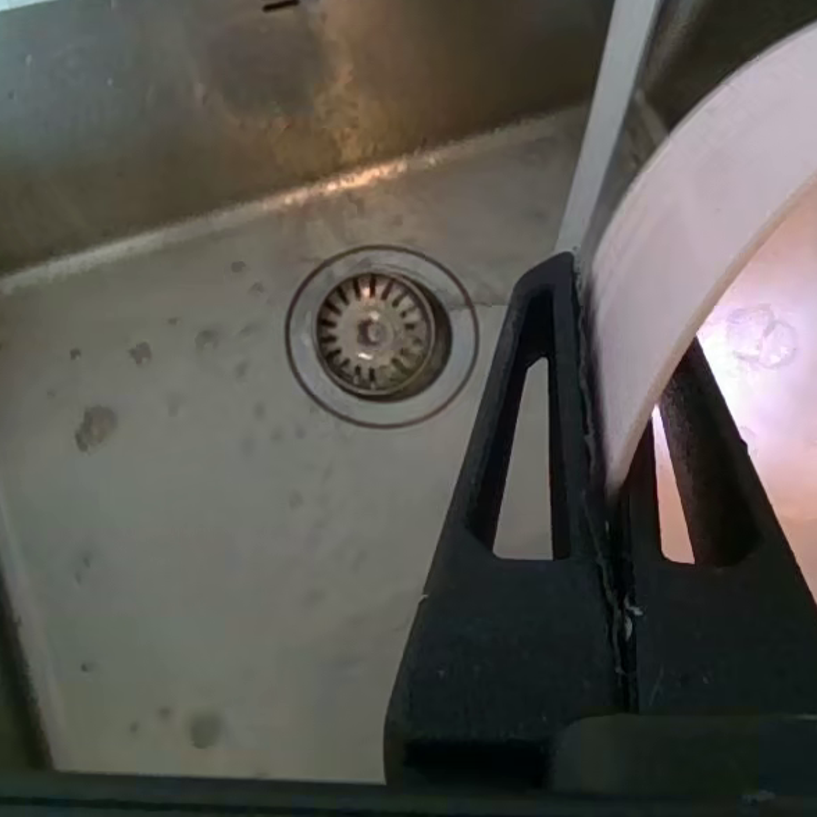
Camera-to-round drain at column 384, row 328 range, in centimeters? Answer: 57.4
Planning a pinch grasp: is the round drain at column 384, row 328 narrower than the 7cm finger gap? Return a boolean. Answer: False
